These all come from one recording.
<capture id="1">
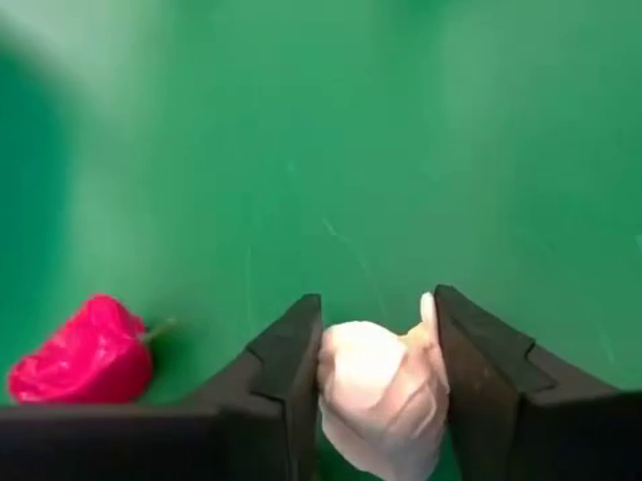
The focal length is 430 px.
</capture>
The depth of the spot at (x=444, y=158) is 133 mm.
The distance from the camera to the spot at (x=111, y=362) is 113 mm.
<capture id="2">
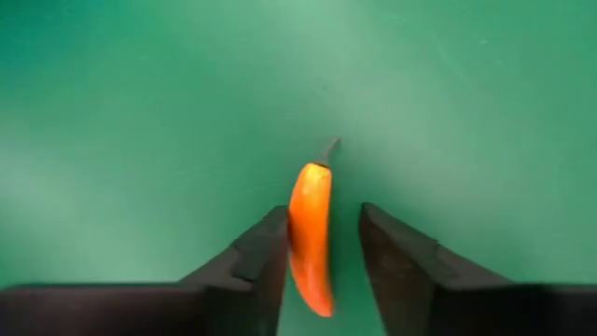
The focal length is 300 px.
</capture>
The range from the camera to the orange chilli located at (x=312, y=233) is 100 mm.
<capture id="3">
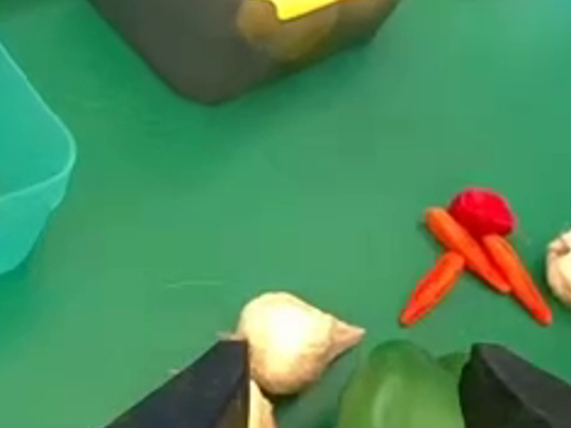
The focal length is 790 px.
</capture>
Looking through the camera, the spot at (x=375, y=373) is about 299 mm away.
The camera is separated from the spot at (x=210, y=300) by 355 mm.
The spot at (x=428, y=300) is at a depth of 393 mm.
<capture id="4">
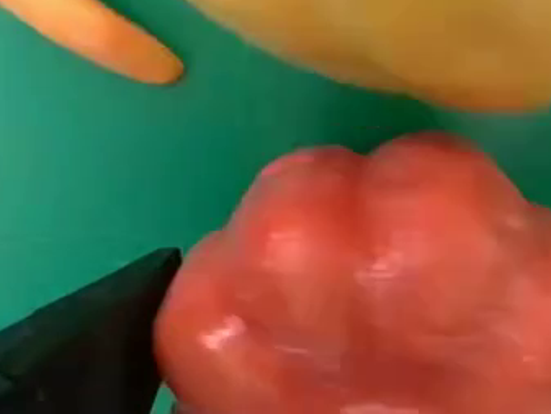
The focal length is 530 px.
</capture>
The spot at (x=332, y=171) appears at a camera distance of 82 mm.
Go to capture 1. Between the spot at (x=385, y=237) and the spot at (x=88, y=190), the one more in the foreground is the spot at (x=385, y=237).
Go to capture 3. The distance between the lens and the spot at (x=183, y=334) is 340 mm.
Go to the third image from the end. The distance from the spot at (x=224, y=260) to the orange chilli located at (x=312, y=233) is 39 mm.
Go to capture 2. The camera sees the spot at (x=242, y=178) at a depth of 123 mm.
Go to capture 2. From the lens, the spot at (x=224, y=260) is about 66 mm away.
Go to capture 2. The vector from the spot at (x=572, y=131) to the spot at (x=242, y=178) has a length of 118 mm.
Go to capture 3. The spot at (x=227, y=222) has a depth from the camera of 386 mm.
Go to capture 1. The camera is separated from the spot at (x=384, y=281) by 124 mm.
